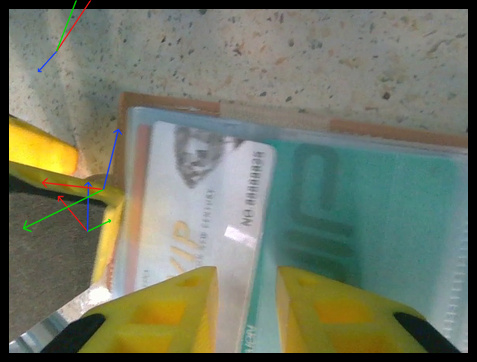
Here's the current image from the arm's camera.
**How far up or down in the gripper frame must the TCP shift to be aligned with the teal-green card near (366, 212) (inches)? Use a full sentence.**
To bring the jaws onto the teal-green card near (366, 212) vertically in the wrist view, the gripper should travel 1.0 inches up.

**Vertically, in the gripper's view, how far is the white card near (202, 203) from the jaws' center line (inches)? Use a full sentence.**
Looking through the wrist camera, the vertical separation between the gripper's forward line and the white card near (202, 203) is 0.5 inches up.

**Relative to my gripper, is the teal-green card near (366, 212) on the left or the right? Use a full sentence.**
The side of the gripper that the teal-green card near (366, 212) is on is the right.

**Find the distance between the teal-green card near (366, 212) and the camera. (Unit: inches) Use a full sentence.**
The camera is separated from the teal-green card near (366, 212) by 3.3 inches.

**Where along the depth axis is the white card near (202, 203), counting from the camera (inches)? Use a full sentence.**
Measured from the camera, the white card near (202, 203) is 4.3 inches away.

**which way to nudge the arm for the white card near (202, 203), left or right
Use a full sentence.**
In this image, the white card near (202, 203) sits on the gripper's left.

